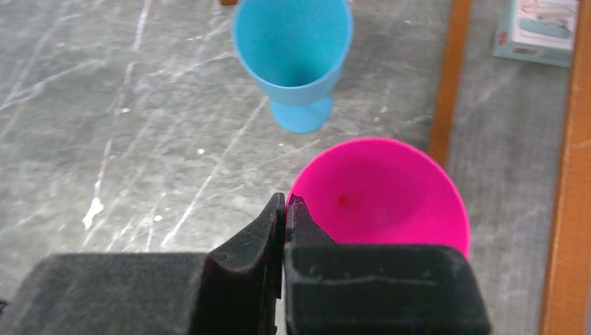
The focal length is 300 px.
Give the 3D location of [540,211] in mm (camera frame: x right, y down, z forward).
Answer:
(271, 51, 339)

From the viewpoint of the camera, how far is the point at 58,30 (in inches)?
15.39

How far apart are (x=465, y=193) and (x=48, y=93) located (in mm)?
528

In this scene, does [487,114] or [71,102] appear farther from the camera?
[71,102]

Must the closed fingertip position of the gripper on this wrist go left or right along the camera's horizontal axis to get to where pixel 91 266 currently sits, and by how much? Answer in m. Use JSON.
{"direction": "left", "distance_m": 0.018}

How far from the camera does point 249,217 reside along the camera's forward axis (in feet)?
1.16

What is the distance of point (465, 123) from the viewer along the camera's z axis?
353mm

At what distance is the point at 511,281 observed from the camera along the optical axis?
1.091ft

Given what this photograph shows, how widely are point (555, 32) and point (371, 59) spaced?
187mm

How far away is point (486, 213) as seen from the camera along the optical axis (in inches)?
13.45

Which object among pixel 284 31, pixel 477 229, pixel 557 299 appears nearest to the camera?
pixel 557 299

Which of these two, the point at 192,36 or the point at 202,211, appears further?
the point at 192,36

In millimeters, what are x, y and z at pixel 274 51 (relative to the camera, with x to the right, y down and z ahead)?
(-23, -101, 268)

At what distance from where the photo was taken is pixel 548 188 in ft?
1.12

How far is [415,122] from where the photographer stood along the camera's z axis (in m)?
0.36

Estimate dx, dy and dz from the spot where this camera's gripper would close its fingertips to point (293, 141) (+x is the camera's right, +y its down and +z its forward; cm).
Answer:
(-0.4, -4.8, 21.3)

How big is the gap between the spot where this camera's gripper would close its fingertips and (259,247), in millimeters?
64

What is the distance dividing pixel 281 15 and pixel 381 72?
169mm

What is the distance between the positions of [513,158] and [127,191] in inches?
18.01

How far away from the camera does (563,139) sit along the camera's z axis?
20.1 centimetres

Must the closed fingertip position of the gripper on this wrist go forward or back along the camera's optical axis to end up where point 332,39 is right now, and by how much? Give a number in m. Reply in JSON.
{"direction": "forward", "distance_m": 0.093}

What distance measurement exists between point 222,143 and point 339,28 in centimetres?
20.3

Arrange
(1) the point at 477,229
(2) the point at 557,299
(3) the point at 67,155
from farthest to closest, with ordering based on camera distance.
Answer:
(3) the point at 67,155 → (1) the point at 477,229 → (2) the point at 557,299

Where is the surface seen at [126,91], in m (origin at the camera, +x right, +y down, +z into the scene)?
(-0.220, -0.093, 0.378)

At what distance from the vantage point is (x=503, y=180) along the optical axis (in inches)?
13.56

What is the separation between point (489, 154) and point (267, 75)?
10.60 inches

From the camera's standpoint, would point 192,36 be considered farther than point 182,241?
Yes
